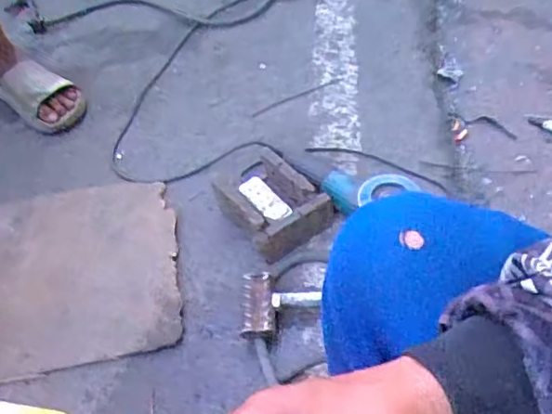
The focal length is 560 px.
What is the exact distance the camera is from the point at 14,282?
900 millimetres

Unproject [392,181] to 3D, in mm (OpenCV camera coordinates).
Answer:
(180, -39, 871)

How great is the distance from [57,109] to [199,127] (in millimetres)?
283

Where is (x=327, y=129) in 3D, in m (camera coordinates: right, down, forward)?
(0.096, -0.144, 1.046)

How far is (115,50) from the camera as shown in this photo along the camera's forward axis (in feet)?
3.90

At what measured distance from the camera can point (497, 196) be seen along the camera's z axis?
0.99 meters

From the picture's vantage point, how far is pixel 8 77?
1075 mm

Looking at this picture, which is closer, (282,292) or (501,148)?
(282,292)

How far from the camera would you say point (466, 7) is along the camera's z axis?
4.148 ft

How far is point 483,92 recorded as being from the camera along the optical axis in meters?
1.14

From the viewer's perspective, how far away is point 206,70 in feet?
3.74

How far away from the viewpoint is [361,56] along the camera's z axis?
3.734 feet

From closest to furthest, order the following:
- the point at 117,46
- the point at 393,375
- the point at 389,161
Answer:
the point at 393,375 → the point at 389,161 → the point at 117,46

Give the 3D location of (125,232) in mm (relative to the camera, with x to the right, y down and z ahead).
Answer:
(-249, 42, 936)

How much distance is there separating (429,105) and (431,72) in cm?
9.7

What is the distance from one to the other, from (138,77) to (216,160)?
0.957 feet

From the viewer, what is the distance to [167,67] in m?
1.12

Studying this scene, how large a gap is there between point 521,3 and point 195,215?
2.981 feet

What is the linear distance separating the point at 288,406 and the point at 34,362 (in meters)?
0.66

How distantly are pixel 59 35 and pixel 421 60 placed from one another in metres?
0.76

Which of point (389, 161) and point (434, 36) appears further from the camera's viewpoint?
point (434, 36)

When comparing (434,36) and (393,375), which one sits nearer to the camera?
(393,375)

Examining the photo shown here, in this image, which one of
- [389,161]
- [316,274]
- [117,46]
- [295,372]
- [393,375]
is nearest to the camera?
[393,375]
